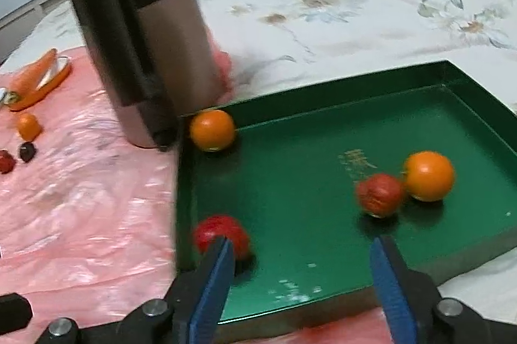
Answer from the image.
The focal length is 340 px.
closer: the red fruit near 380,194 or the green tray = the red fruit
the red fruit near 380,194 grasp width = 32 mm
